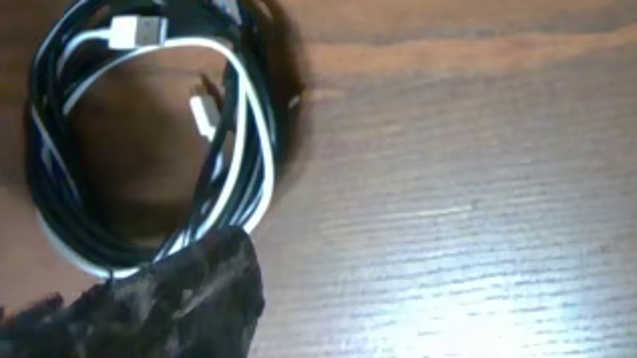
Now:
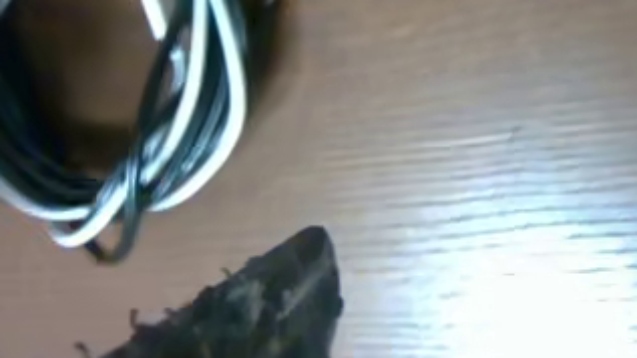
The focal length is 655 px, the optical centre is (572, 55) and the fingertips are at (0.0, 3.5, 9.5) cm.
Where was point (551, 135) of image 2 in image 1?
[503, 206]
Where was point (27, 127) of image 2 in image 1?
[83, 204]
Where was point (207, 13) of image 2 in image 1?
[247, 111]
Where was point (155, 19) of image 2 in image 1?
[201, 119]
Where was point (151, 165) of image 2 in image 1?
[198, 233]
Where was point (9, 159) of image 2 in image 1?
[70, 230]
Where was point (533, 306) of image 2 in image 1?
[489, 339]
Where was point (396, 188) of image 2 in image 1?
[384, 248]
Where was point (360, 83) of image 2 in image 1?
[359, 167]
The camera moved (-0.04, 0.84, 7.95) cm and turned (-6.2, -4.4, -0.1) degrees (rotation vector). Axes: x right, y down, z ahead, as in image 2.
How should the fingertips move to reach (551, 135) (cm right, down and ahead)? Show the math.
In image 1: (503, 206)
Lens distortion: small
Corrected for the turn = (503, 206) rotated by (6.2, 4.4, 0.1) degrees = (554, 132)
Disparity in x = 554 − 551 = 3 px, too small to triangulate
Depth ≈ 21.5 cm
Right of the camera = (x − centre x) × depth ÷ focal length = (551 − 572) × 21.5 ÷ 655 = -0.7 cm
Down from the camera = (y − centre y) × depth ÷ focal length = (135 − 55) × 21.5 ÷ 655 = 2.6 cm
Offset = (right, down, depth) − fingertips = (-0.7, 2.6, 21.5) − (0.0, 3.5, 9.5) = (-0.7, -0.9, 12.0) cm
Between the fingers? no
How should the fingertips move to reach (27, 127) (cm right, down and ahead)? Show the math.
In image 1: (83, 204)
Lens distortion: small
Corrected for the turn = (83, 204) rotated by (6.2, 4.4, 0.1) degrees = (165, 125)
Disparity in x = 165 − 27 = 138 px
Pixels from centre = 165 − 572 = -407 px
Depth = (focal length × move right − pixels from centre × move ahead) ÷ disparity = (655 × (-0.04) − (-407) × 7.95) ÷ 138 = (-26.2 − (-3235.65)) ÷ 138 = 3209.45 ÷ 138 = 23.3 cm
Right of the camera ≈ -19.7 cm
Down from the camera ≈ 2.6 cm
Offset = (right, down, depth) − fingertips = (-19.7, 2.6, 23.3) − (0.0, 3.5, 9.5) = (-19.7, -0.9, 13.8) cm
Between the fingers? no
